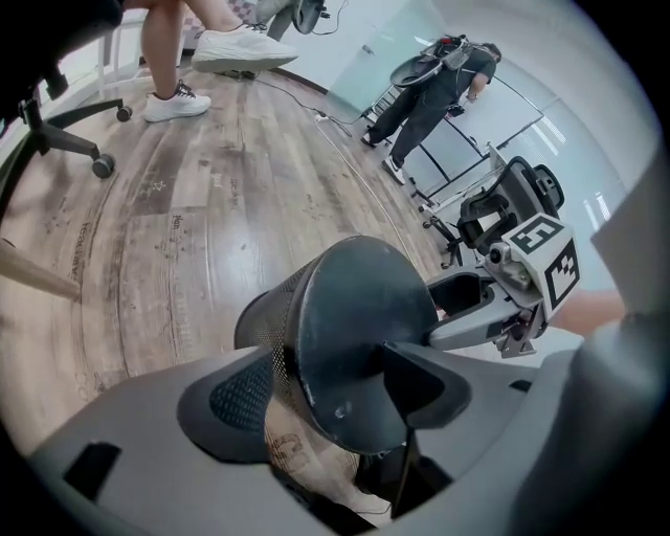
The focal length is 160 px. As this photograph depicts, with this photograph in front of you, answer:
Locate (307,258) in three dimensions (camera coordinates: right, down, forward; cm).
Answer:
(-6.3, -3.2, 43.2)

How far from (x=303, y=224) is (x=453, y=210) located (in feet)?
5.37

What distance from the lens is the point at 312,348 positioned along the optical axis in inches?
3.67

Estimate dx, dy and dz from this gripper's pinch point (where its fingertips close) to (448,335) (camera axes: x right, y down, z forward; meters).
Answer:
(0.093, 0.003, 0.000)

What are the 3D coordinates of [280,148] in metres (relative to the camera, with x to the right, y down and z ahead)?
(-0.213, -0.519, 0.560)

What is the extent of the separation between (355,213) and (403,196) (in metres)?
0.87

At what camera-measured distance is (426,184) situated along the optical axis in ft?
5.42

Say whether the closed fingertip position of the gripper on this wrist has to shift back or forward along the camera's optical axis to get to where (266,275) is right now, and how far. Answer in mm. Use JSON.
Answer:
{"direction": "forward", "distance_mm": 239}

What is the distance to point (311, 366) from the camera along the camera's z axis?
89 millimetres

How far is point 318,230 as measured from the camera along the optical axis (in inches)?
19.48

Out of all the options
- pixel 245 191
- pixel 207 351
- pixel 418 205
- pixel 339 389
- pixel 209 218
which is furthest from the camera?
pixel 418 205

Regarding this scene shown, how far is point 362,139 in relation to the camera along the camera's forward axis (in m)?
1.30

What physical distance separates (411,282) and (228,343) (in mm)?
321

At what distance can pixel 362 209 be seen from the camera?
2.325ft

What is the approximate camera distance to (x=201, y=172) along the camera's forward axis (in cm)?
33.3

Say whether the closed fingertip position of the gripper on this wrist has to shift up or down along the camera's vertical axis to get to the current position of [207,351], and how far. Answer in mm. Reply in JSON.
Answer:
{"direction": "down", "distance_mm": 96}

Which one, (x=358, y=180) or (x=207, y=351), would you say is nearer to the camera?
(x=207, y=351)

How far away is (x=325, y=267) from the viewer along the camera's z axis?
113 mm

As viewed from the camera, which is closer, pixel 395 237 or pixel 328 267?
pixel 328 267

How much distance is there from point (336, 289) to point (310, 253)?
343 mm

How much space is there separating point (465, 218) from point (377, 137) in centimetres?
104.4

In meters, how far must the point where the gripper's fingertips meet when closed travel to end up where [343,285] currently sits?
0.04

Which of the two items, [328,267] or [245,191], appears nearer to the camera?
[328,267]

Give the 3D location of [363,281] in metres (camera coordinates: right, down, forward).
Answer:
(0.027, 0.009, 0.125)

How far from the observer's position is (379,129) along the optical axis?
112.7 cm

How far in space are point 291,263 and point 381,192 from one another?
86.9 centimetres

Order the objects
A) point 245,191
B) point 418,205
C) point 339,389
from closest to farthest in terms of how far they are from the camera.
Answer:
point 339,389, point 245,191, point 418,205
